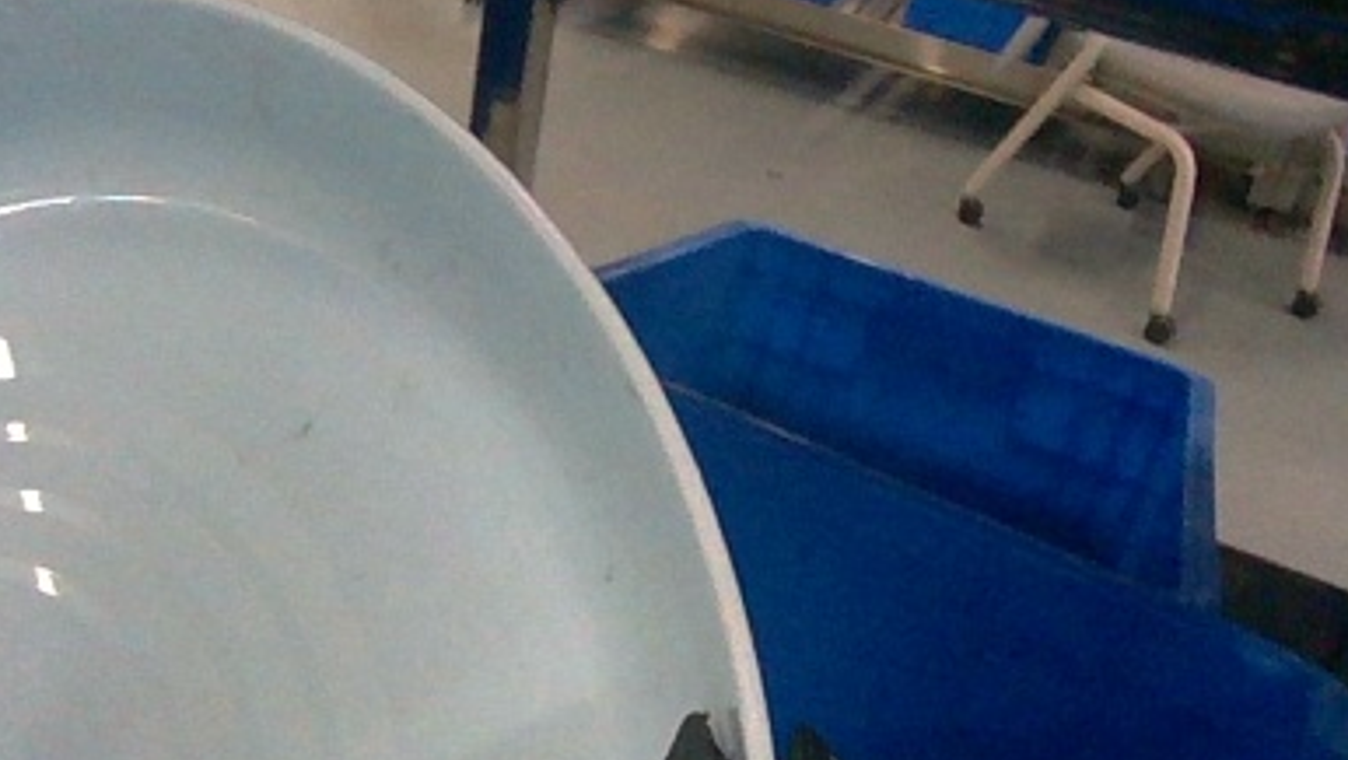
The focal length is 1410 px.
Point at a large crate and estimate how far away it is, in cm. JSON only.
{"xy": [1076, 436], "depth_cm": 90.0}
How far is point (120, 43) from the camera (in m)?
0.13
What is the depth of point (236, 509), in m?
0.13
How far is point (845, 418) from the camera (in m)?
0.95
